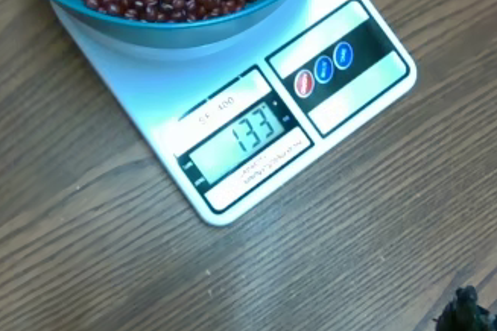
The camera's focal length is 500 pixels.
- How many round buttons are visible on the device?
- Three.
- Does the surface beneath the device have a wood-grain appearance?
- Yes, it does.
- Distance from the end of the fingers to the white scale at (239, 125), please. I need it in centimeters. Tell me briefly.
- Measured from the fingertips, the white scale at (239, 125) is 18.4 cm away.
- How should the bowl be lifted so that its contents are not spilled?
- Keep it level and lift slowly.
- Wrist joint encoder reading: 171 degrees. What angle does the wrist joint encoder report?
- The wrist joint encoder reports 171 degrees.
